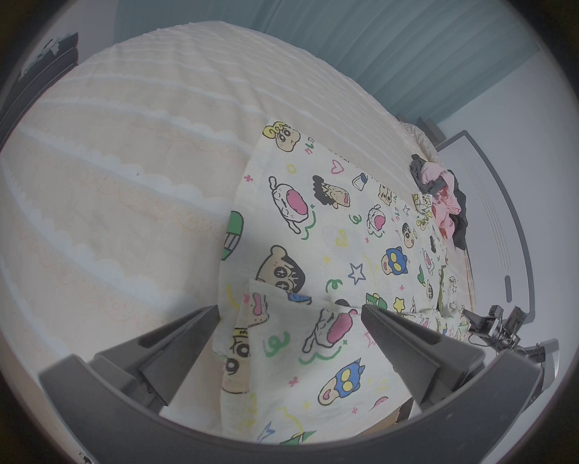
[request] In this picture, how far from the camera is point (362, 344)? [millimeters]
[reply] 116
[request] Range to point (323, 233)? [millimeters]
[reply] 154
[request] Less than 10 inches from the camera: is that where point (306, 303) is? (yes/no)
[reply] Yes
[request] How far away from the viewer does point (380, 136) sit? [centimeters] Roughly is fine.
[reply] 40
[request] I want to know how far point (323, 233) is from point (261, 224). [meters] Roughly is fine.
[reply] 0.06
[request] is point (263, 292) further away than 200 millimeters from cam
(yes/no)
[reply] No
